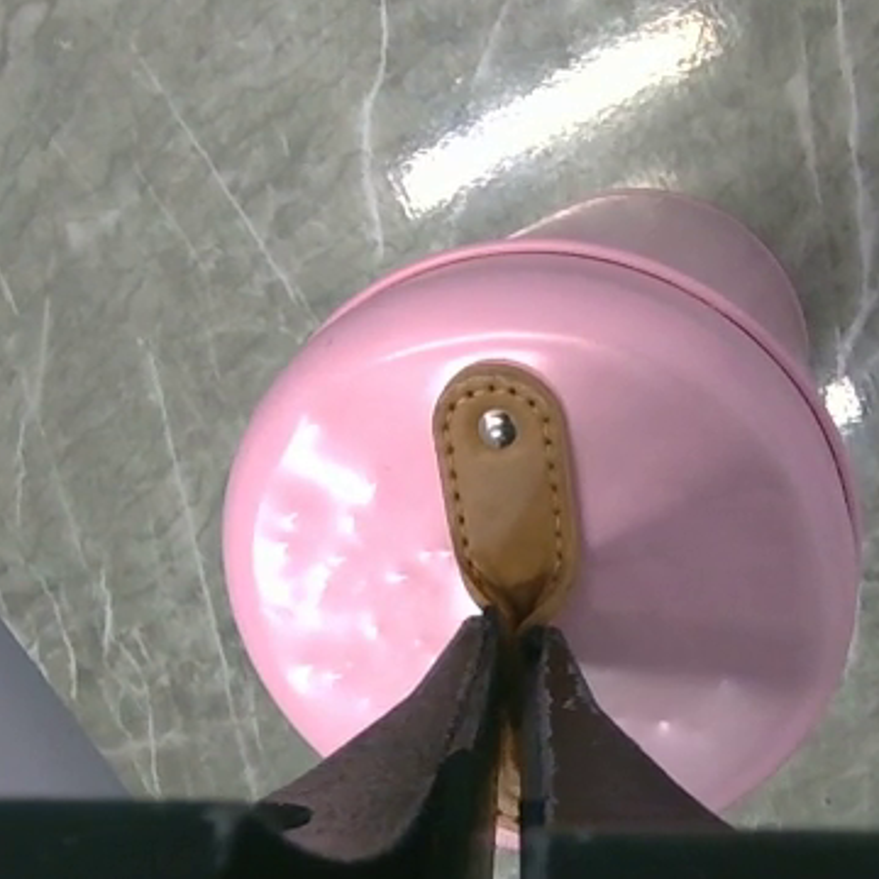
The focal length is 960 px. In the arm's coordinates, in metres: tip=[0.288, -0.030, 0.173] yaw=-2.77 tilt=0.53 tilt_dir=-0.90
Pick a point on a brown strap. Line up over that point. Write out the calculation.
Brown strap: at (504, 455)
Spot straight below the gripper: (639, 394)
Offset right in the image: about -0.002 m
Offset up in the image: about 0.031 m (measured parallel to the ground, though from here the point appears below the landing spot)
Image right, in the arm's axes = (cos(yaw), sin(yaw)) = (cos(-2.77), sin(-2.77)) = (-0.932, -0.363)
Image up, in the arm's axes = (-sin(yaw), cos(yaw)) = (0.363, -0.932)
Move = offset right * image right + offset up * image up = -0.002 * (-0.932, -0.363) + 0.031 * (0.363, -0.932) = (0.013, -0.028) m
Goal = tip + move = (0.288, -0.030) + (0.013, -0.028) = (0.301, -0.058) m
Length of the move = sqrt(0.013^2 + (-0.028)^2) = 0.031 m
Lined up before moving (within 0.02 m)? 0.031 >= 0.02, so no
